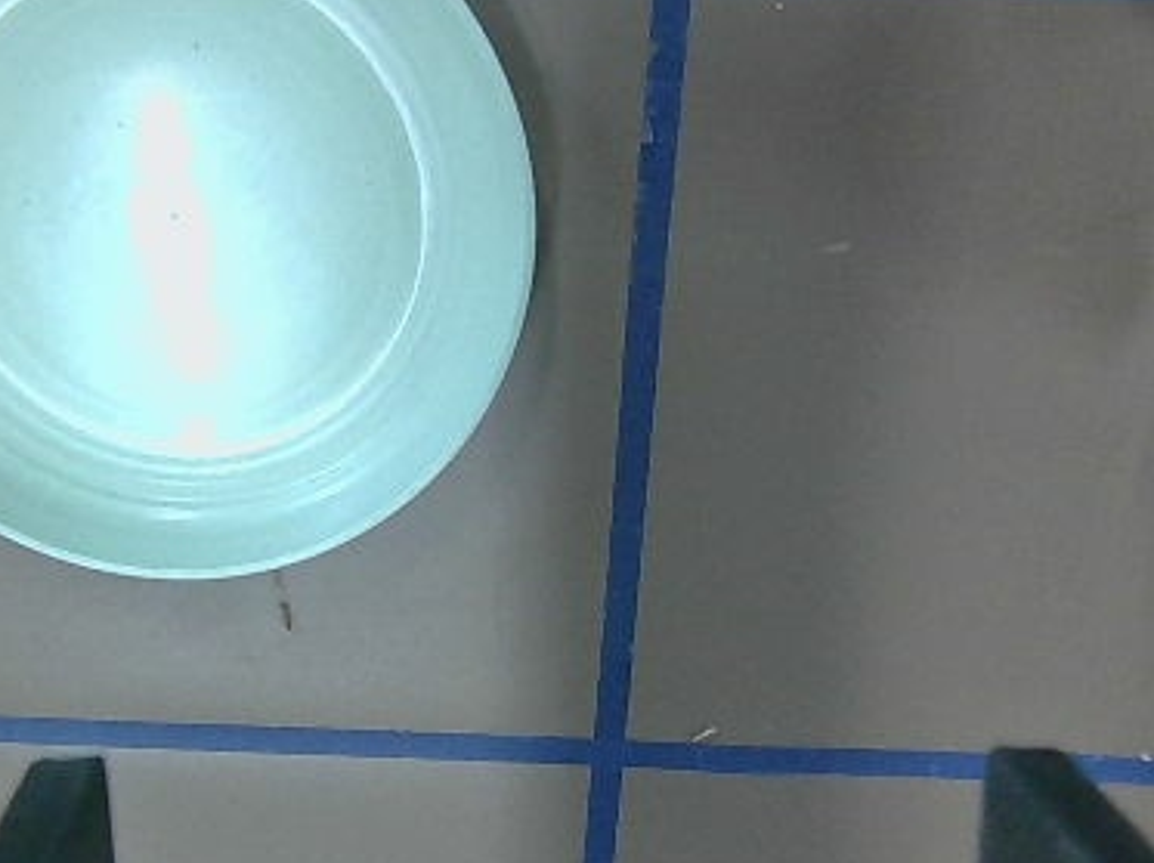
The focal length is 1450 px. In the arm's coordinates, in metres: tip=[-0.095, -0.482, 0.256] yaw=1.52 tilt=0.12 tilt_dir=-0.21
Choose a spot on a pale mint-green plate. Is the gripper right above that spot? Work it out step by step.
Pale mint-green plate: pixel (156, 171)
Spot straight below the gripper: (518, 288)
Gap right in the picture ≈ -0.098 m
Gap up in the picture ≈ 0.030 m
Picture right, in the arm's axes = (cos(yaw), sin(yaw)) = (cos(1.52), sin(1.52)) = (0.051, 0.999)
Picture up, in the arm's axes = (-sin(yaw), cos(yaw)) = (-0.999, 0.051)
Move = gap right * picture right + gap up * picture up = -0.098 * (0.051, 0.999) + 0.030 * (-0.999, 0.051) = (-0.035, -0.096) m
Goal = tip + move = (-0.095, -0.482) + (-0.035, -0.096) = (-0.130, -0.578) m
Length of the move = sqrt((-0.035)^2 + (-0.096)^2) = 0.102 m
Lined up (within 0.02 m)? 0.102 >= 0.02, so no
